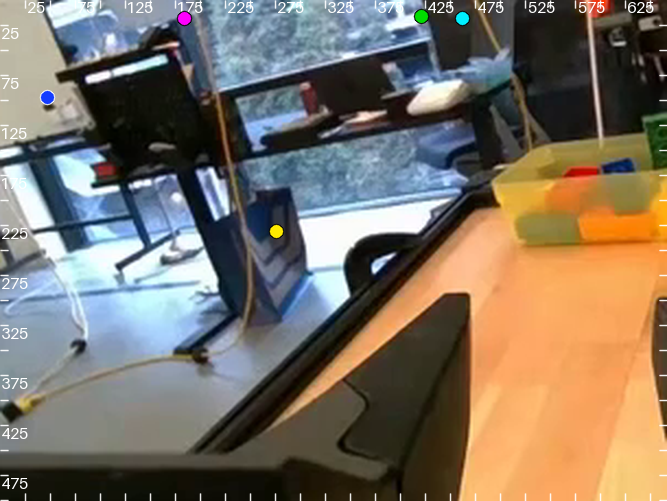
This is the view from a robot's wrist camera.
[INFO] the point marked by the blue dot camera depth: 3.81 m
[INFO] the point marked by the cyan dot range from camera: 3.31 m
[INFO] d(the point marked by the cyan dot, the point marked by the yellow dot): 1.33 m
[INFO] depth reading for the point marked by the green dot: 3.47 m
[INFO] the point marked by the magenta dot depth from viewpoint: 3.62 m
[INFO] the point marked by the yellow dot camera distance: 3.33 m
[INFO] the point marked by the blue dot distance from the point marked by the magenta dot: 0.80 m
